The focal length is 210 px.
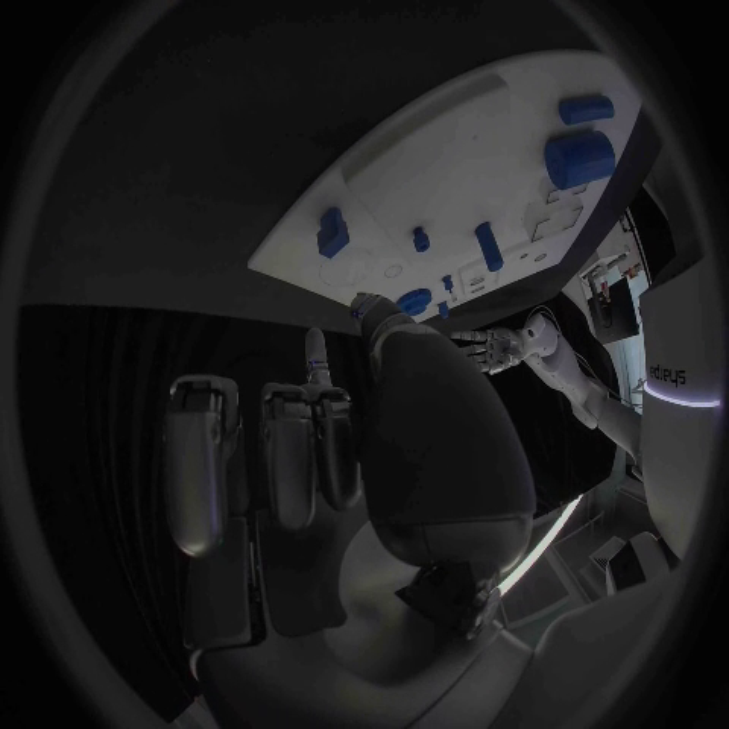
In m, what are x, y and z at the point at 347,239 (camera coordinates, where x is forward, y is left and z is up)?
(0.136, 0.010, 0.072)

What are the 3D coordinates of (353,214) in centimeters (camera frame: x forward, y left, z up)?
(14.8, 0.6, 9.6)

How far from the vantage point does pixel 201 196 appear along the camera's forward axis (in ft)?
0.310

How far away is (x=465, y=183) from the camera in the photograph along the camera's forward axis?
11.4 centimetres

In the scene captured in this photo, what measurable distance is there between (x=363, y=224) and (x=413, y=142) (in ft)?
0.257

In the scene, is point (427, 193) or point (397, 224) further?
point (397, 224)

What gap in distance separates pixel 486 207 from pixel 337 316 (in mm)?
258

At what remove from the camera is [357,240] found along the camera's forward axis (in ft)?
0.578

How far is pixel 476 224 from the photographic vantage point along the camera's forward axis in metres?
0.157

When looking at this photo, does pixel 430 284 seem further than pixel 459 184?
Yes

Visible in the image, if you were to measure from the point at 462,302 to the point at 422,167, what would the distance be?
1.188ft

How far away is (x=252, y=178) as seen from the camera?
0.101 metres

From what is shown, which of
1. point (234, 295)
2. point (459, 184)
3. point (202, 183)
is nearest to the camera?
point (202, 183)

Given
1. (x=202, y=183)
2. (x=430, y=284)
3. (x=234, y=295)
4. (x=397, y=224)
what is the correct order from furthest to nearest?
(x=430, y=284), (x=234, y=295), (x=397, y=224), (x=202, y=183)

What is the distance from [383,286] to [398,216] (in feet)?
0.432

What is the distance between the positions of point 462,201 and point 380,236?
0.078 metres

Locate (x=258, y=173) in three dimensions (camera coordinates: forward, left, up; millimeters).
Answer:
(100, 66, 99)

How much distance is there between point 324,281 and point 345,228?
0.094m

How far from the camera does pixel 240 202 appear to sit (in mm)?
113

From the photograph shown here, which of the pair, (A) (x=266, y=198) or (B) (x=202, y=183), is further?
(A) (x=266, y=198)

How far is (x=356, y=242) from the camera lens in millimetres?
178

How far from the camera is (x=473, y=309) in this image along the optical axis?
0.496m

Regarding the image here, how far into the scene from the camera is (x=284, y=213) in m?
0.136
